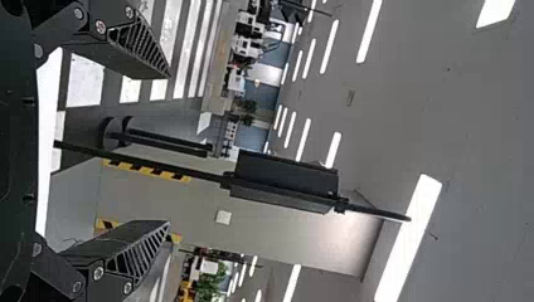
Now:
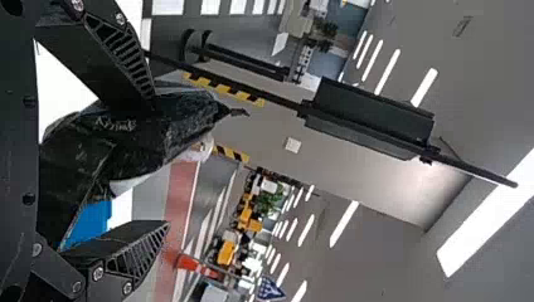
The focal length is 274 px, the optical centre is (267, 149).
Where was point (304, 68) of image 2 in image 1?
[231, 142]
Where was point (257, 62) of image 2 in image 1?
[179, 141]
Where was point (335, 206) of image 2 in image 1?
[278, 274]
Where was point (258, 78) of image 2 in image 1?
[182, 157]
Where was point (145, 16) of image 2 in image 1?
[60, 109]
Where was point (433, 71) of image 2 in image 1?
[338, 134]
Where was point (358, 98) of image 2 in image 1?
[273, 164]
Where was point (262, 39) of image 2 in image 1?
[185, 120]
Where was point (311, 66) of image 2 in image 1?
[237, 139]
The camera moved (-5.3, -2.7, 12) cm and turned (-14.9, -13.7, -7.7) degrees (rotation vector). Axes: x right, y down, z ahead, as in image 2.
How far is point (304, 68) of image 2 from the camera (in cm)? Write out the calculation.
Same point in image 1: (231, 142)
Lens distortion: small
Without the rotation = (231, 142) rotated by (14.9, 13.7, 7.7) degrees = (303, 68)
Disparity in x = 303 - 304 = -1 px, too small to triangulate
Estimated depth ~ 1187.2 cm
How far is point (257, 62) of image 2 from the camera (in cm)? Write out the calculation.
Same point in image 1: (179, 141)
Lens distortion: small
Without the rotation = (179, 141) rotated by (14.9, 13.7, 7.7) degrees = (252, 62)
Disparity in x = 252 - 257 = -5 px, too small to triangulate
Estimated depth ~ 239.6 cm
